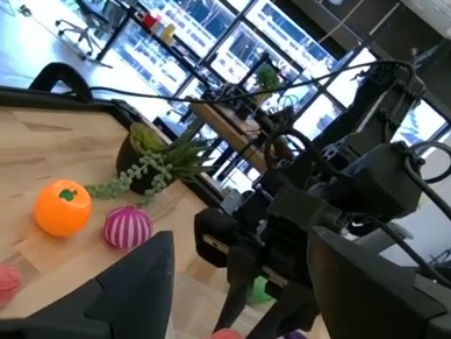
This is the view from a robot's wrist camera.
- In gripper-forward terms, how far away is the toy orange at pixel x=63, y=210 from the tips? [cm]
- Close to 22.1 cm.
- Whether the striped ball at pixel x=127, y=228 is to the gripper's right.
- No
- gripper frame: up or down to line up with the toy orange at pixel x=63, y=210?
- It's down.
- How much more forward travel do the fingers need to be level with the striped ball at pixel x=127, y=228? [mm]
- Approximately 270 mm.
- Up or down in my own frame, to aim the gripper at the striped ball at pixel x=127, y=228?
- Move down.
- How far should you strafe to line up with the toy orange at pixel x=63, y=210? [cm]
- 14.2 cm to the left.
